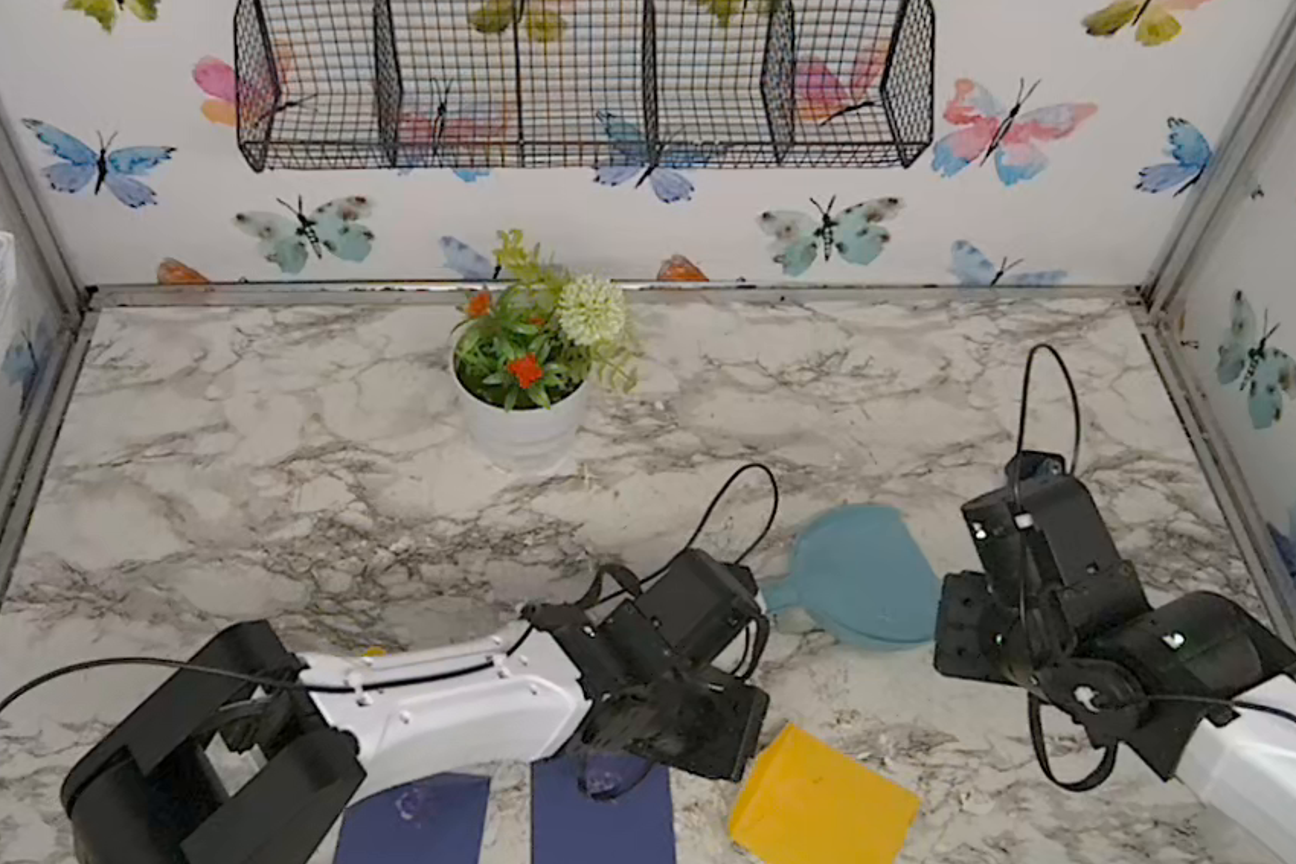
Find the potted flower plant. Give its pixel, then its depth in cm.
(528, 348), 97.3 cm
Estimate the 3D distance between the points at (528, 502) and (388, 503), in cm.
13.2
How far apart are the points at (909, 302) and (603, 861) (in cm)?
67.6
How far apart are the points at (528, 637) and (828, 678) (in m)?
0.433
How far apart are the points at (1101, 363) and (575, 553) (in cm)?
59.0
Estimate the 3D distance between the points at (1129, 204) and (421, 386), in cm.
74.3
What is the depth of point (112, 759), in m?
0.498
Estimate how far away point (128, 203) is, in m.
1.183
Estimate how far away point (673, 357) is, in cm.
118.6
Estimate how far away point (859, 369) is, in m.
1.177
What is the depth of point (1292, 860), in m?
0.504
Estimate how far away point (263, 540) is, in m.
1.045
